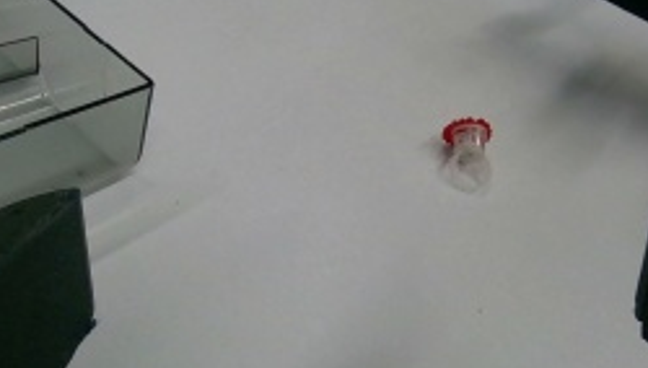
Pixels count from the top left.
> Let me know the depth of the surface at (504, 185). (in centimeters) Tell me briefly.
Roughly 26.7 cm.
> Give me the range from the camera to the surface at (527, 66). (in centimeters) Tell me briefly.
37.3 cm or so.
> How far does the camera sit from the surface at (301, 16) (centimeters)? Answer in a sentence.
I'd estimate 32.6 cm.
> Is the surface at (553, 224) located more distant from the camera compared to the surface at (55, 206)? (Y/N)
Y
